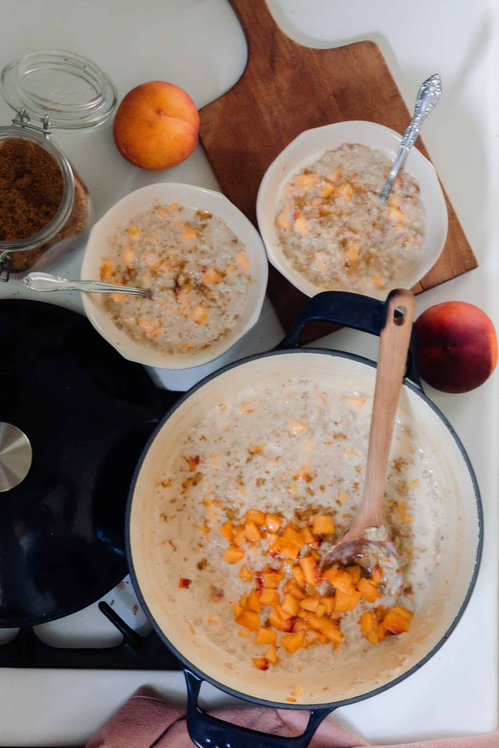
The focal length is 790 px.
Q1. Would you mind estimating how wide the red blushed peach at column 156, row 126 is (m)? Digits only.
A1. 0.072

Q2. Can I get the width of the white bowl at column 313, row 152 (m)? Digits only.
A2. 0.154

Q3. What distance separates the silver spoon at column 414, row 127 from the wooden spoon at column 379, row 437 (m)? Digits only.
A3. 0.245

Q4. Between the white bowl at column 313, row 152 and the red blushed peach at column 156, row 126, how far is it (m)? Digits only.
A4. 0.133

